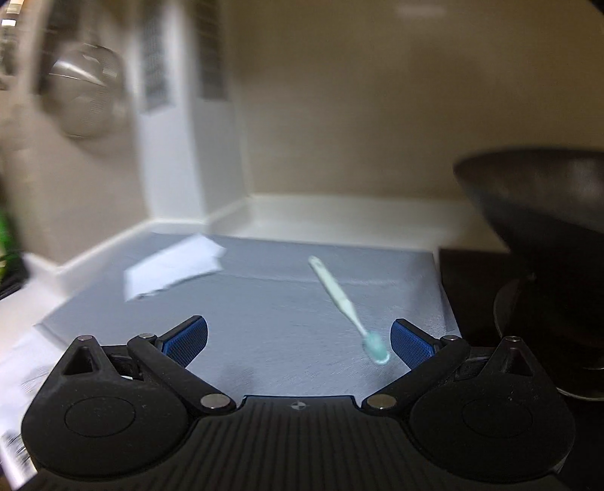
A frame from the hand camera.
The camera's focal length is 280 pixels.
Could you figure out which of pixel 98,211 and pixel 130,311 is farther away?
Answer: Pixel 98,211
Could you figure out which of pixel 395,278 and pixel 371,181 is farther away?
Answer: Pixel 371,181
Could you figure out which of pixel 225,298 and pixel 332,341 is farther away?
Answer: Pixel 225,298
If I'm looking through this camera, how far away is pixel 123,117?
Answer: Roughly 38.9 centimetres
Quick check: how far is pixel 98,211 from pixel 395,278?
Answer: Roughly 46.7 centimetres
